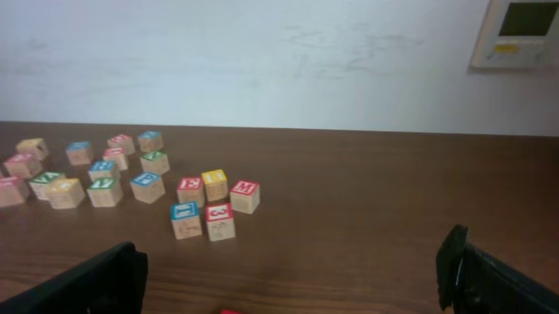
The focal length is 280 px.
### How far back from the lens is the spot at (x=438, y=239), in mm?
around 339 mm

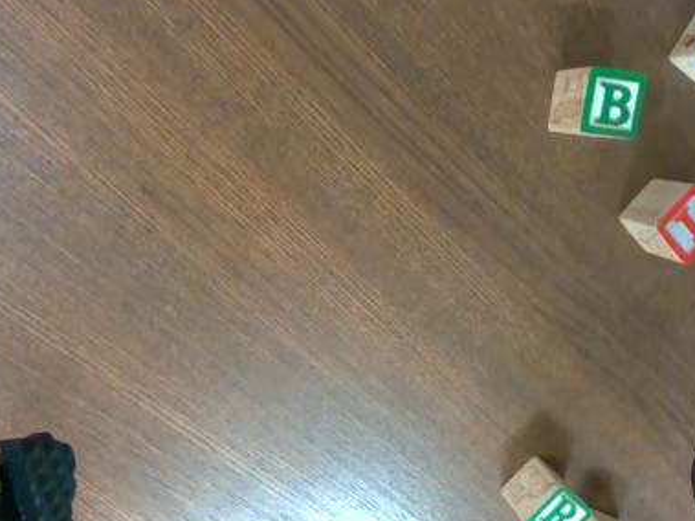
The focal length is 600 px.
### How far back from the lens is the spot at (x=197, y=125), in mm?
around 272 mm

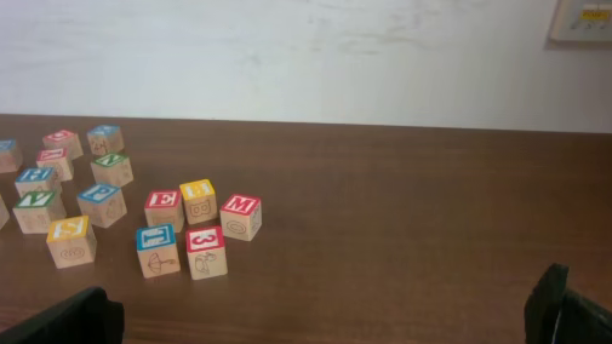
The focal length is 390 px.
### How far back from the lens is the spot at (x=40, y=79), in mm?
around 604 mm

